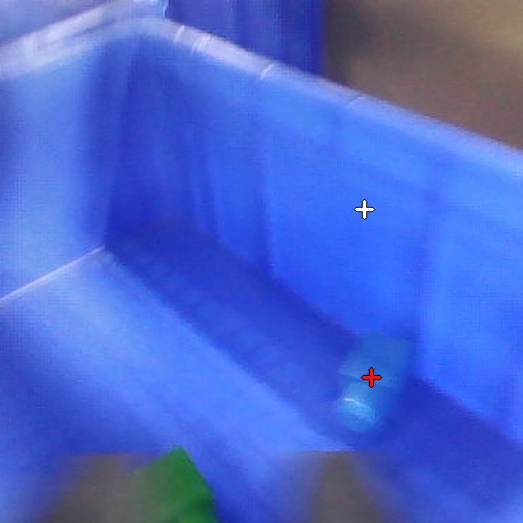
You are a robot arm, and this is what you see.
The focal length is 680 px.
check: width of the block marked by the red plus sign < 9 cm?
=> yes
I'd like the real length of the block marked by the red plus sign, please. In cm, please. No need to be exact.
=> 6
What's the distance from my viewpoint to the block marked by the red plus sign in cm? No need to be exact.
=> 39
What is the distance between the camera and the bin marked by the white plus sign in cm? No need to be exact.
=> 39
